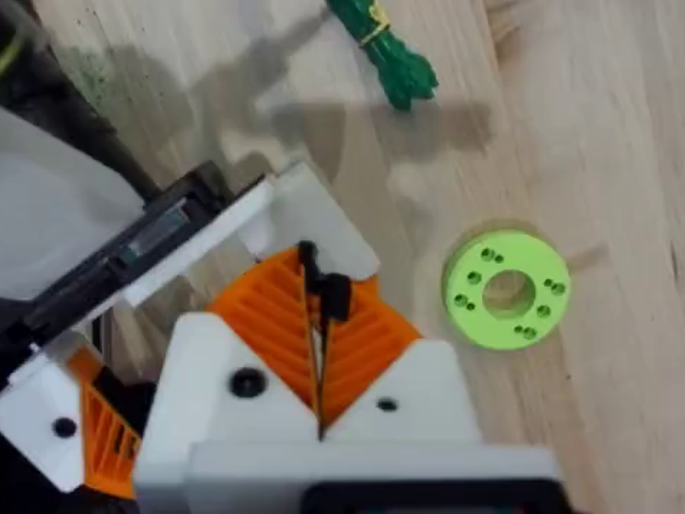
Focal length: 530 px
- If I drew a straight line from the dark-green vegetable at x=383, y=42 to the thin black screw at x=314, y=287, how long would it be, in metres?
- 0.215 metres
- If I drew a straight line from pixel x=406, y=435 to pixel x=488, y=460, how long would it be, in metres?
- 0.019 metres
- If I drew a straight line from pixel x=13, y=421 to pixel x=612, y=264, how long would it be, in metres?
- 0.391 metres
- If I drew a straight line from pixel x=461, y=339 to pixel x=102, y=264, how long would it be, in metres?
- 0.292 metres
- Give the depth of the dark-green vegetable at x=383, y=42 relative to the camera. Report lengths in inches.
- 13.2 inches
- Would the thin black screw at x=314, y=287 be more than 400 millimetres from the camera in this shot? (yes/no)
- no
